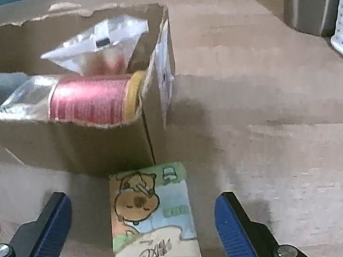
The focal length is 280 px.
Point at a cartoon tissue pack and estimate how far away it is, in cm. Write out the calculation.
Pixel: (154, 221)
Opposite edges: (111, 228), (192, 213)
Apparent span = sqrt((192 - 111)**2 + (228 - 213)**2) = 82 px
Physical span ~ 4.5 cm
Distance from the camera = focal length * physical span / apparent span = 280 * 4.5 / 82 = 15.4 cm
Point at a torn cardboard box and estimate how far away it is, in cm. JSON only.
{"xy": [75, 139], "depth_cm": 15.7}
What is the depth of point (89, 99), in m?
0.167
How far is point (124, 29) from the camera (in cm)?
18.0
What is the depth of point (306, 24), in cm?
26.0
